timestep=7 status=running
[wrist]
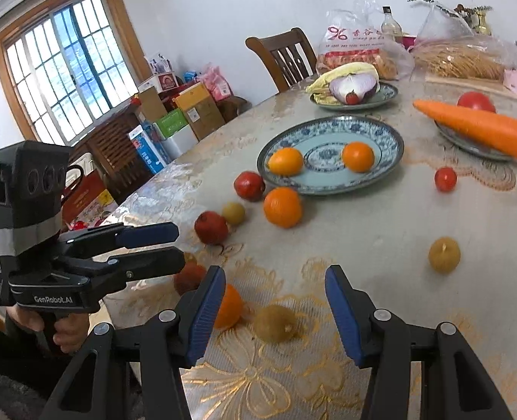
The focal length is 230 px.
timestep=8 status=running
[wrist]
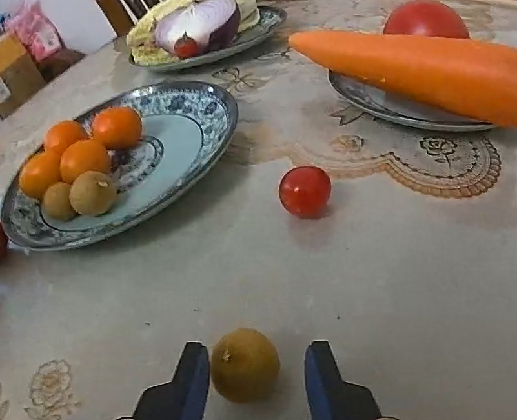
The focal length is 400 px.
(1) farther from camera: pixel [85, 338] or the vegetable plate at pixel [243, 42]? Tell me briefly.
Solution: Farther: the vegetable plate at pixel [243, 42]
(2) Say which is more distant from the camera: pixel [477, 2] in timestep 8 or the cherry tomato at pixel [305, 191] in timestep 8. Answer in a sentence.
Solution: Pixel [477, 2] in timestep 8, it's more distant.
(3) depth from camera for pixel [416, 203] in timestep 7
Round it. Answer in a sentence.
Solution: I'd estimate 18 cm.
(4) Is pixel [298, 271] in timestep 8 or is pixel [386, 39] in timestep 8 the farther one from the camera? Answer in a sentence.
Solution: That would be pixel [386, 39] in timestep 8.
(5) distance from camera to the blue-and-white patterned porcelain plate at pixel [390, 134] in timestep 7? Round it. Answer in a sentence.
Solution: It's about 24 cm away.
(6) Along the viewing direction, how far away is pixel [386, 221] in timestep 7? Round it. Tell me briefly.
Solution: Looks like 18 cm.
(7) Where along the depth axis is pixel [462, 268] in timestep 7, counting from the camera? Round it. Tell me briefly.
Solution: Roughly 12 cm from the viewpoint.
